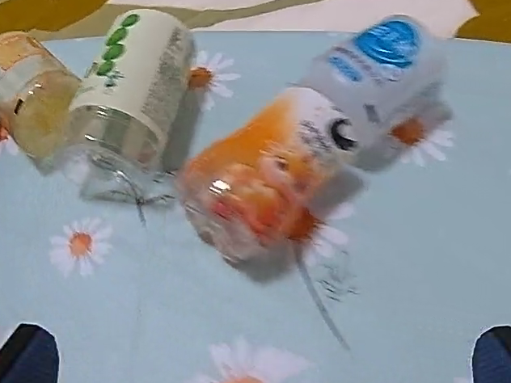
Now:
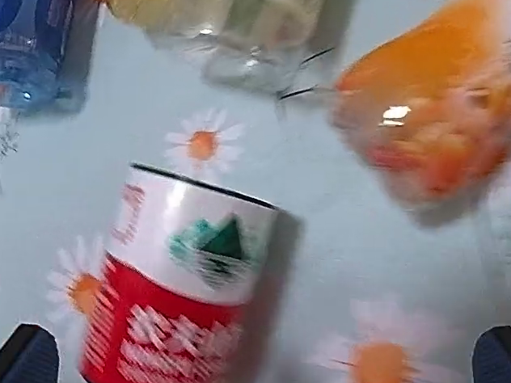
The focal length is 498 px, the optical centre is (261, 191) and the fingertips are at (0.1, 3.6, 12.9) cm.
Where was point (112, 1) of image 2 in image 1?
[16, 128]
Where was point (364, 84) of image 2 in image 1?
[200, 168]
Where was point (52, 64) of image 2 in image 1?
out of view
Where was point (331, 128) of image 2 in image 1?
[180, 222]
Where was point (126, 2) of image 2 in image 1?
[26, 131]
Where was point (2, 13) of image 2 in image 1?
out of view
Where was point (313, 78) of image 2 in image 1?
[165, 188]
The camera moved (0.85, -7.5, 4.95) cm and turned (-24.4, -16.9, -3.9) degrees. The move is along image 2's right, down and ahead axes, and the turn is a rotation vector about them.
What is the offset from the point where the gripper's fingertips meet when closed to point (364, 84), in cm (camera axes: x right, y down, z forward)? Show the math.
Match in image 1: (200, 168)
Lens distortion: small
Without the rotation = (200, 168) rotated by (24.4, 16.9, 3.9) degrees = (362, -65)
Disparity in y = -65 − 84 = -149 px
Pixels from centre = -65 − 191 = -256 px
Depth = (focal length × move down − pixels from centre × move ahead) ÷ disparity = (498 × (-7.5) − (-256) × 4.95) ÷ (-149) = (-3735 − (-1267.2)) ÷ (-149) = -2467.8 ÷ (-149) = 16.6 cm
Right of the camera = (x − centre x) × depth ÷ focal length = (364 − 261) × 16.6 ÷ 498 = 3.4 cm
Down from the camera = (y − centre y) × depth ÷ focal length = (84 − 191) × 16.6 ÷ 498 = -3.6 cm
From the fingertips = (right, down, depth) − fingertips = (3.4, -3.6, 16.6) − (0.1, 3.6, 12.9) = (3.3, -7.2, 3.7) cm
Between the fingers? no
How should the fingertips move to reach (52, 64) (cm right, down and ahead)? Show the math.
Match in image 1: out of view, so can't triangulate
Depth ≈ 24.6 cm
Right of the camera ≈ -11.3 cm
Down from the camera ≈ -6.9 cm
From the fingertips = (right, down, depth) − fingertips = (-11.3, -6.9, 24.6) − (0.1, 3.6, 12.9) = (-11.4, -10.5, 11.7) cm
Between the fingers? no
